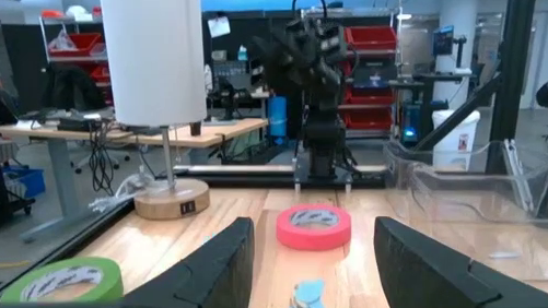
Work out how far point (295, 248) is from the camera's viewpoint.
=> Around 0.512 meters
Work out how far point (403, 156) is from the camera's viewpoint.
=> Around 0.711 meters
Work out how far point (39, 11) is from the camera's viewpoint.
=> Around 5.076 meters
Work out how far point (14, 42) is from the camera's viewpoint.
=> Around 4.578 meters
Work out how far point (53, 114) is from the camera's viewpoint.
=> Around 2.585 meters
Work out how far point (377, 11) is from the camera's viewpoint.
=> Around 4.585 meters
